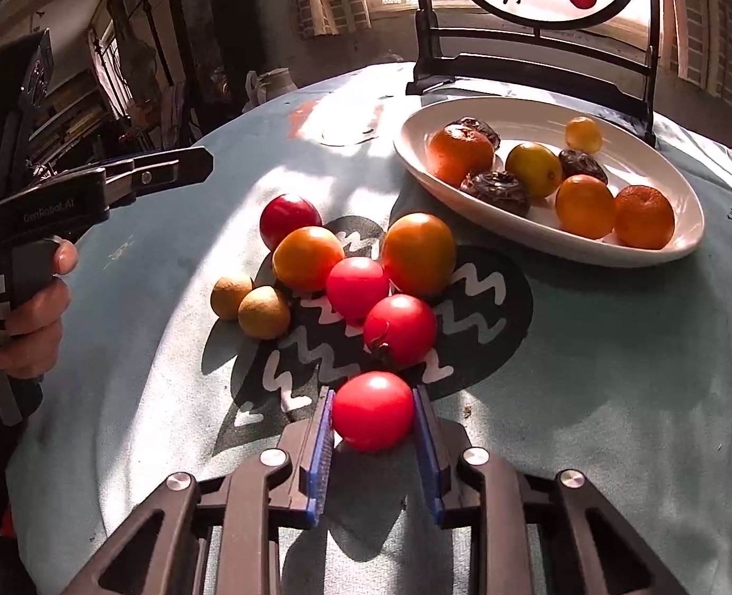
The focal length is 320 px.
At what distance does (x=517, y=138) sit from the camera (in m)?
0.260

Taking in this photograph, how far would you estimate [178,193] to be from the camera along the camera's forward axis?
1.029ft

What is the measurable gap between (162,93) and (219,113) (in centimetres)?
54.3

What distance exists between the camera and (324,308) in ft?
0.556

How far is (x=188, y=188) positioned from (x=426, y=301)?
30.8 centimetres

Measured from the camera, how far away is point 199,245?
0.231 metres

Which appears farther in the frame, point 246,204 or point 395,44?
point 395,44

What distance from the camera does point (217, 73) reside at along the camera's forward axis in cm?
124.1

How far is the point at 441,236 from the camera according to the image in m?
0.145

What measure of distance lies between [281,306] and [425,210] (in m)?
0.113

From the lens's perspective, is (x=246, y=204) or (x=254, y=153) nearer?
(x=246, y=204)

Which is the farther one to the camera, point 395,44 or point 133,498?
point 395,44

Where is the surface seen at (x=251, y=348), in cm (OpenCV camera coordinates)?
(-6.0, 2.6, 16.0)

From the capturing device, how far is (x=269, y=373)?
0.487ft

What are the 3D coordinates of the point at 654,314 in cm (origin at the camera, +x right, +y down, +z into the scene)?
(15.7, 0.7, 12.4)

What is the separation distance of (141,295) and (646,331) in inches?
13.16

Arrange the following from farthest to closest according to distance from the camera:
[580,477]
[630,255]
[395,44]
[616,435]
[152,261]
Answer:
[395,44] > [152,261] > [630,255] > [616,435] > [580,477]

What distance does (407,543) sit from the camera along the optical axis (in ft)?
0.292

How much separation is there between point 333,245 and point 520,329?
102mm

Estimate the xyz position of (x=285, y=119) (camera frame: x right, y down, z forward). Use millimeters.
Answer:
(-110, -244, 385)

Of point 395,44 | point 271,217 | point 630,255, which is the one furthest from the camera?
point 395,44

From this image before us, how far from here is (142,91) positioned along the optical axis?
1781mm

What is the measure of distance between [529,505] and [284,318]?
0.131 m
